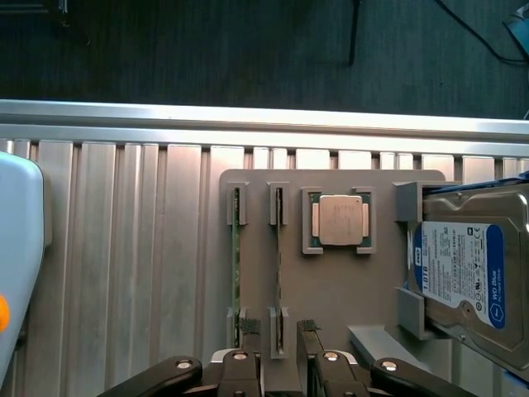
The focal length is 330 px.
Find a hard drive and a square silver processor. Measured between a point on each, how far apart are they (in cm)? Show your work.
Hard drive: pixel (469, 258), depth ≈ 20.6 cm
Square silver processor: pixel (340, 219), depth ≈ 28.1 cm
Offset across the image ≈ 6.8 cm
Depth offset = 28.1 - 20.6 = 7.5 cm
Total distance = √(offset across the image² + depth offset²) = √(6.8² + 7.5²) = 10.1 cm
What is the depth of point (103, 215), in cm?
29.8
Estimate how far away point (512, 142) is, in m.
0.315
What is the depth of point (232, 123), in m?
0.307
